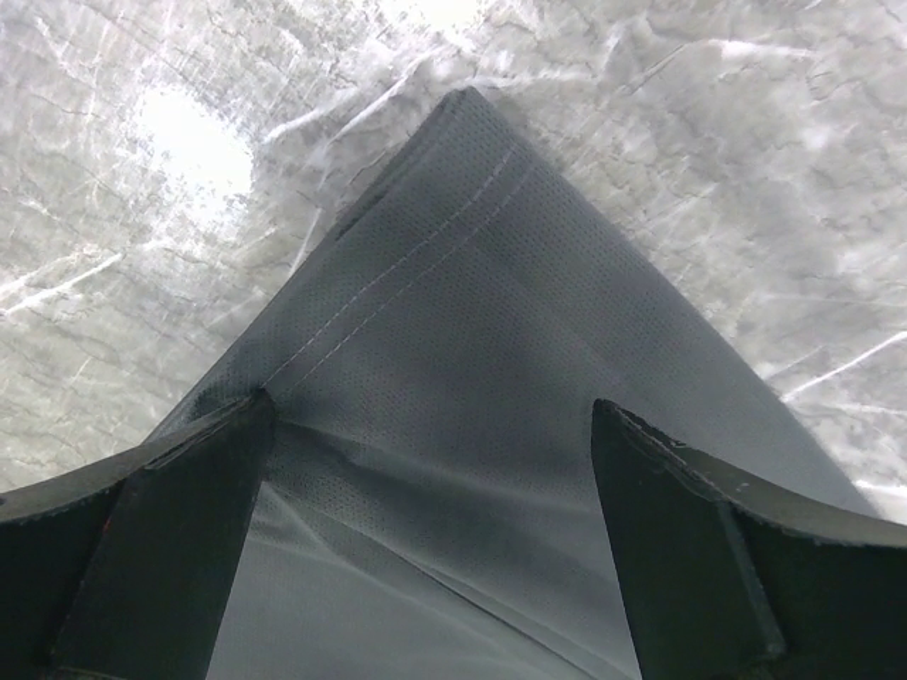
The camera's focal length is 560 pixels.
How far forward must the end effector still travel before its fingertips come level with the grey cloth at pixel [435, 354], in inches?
0.6 inches

